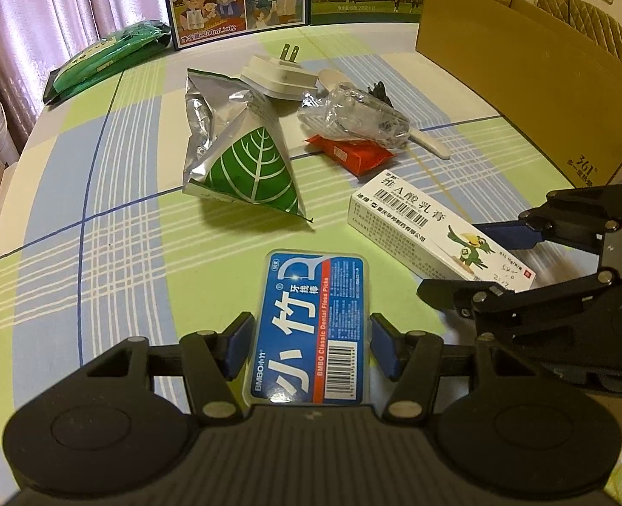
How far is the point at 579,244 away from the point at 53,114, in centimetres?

Approximately 58.8 centimetres

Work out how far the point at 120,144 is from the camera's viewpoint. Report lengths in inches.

Approximately 10.5 inches

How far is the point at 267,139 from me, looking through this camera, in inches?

Approximately 8.3 inches

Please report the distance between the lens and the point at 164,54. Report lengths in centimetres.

Approximately 38.5 centimetres

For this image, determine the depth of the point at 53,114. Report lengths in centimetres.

Approximately 31.1 centimetres

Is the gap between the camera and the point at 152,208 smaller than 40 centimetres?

Yes

